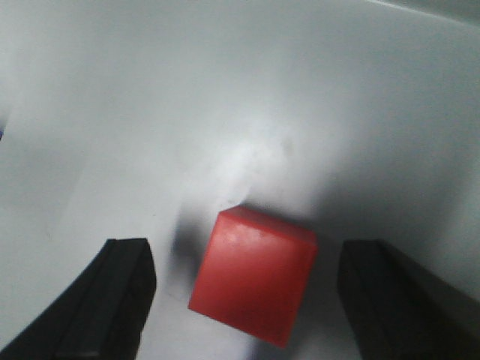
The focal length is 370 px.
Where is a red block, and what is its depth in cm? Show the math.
Pixel: (256, 268)
Endpoints: (204, 257), (303, 291)
Apparent span = √((303 - 204)² + (291 - 257)²) = 105 px
Real span ≈ 3.2 cm
Distance = focal length × real span / apparent span = 370 × 3.2 / 105 = 11.3 cm
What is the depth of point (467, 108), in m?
0.143
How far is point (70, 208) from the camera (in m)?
0.166
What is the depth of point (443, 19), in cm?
14.6
